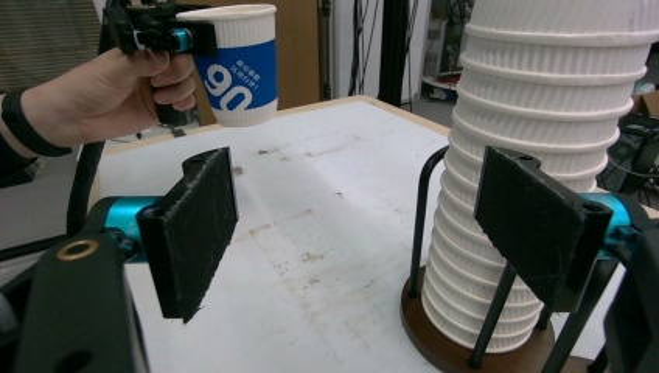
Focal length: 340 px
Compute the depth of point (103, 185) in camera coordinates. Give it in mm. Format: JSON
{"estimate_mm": 447}
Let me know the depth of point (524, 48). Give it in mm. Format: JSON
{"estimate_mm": 138}
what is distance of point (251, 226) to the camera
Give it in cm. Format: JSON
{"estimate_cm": 36.4}
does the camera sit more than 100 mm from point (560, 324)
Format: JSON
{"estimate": true}
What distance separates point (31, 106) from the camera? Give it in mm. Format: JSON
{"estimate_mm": 294}
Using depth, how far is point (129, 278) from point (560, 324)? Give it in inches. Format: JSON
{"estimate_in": 14.0}
